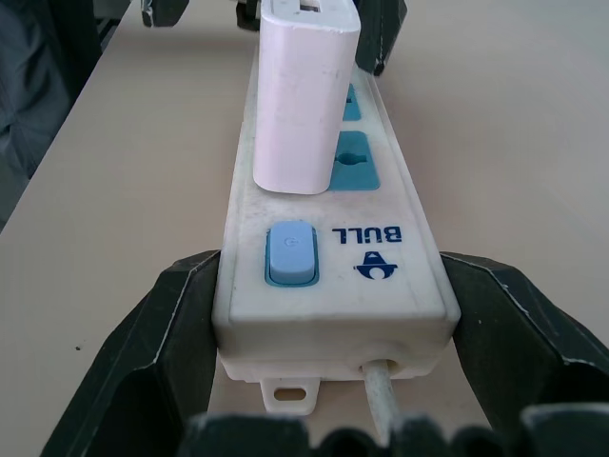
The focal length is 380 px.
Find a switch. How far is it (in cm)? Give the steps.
Pixel: (288, 254)
Edge pixels: (265, 253), (317, 253)
Size in the image = 317 - 265 = 52 px
Physical size ≈ 1.2 cm
Depth = focal length · physical size / size in the image = 380 · 1.2 / 52 = 8.8 cm
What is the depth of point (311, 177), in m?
0.101
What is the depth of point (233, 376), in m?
0.094
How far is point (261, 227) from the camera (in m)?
0.096
